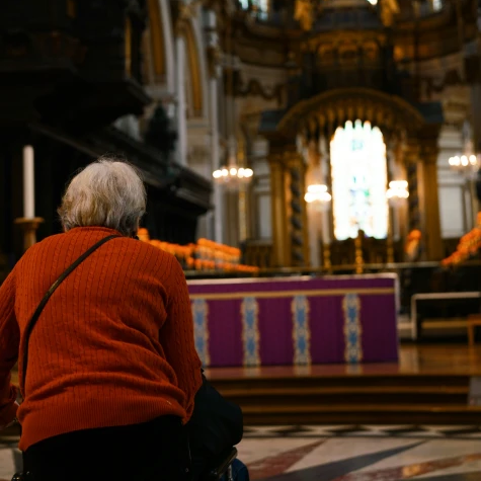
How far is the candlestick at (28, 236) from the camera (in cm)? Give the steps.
Endpoints: (24, 216), (24, 251)
True size ≈ 28.4 cm
Apparent size = 251 − 216 = 35 px
Focal length ≈ 1160 px
Depth = focal length × true size ÷ apparent size = 1160 × 28.4 ÷ 35 = 941.3 cm
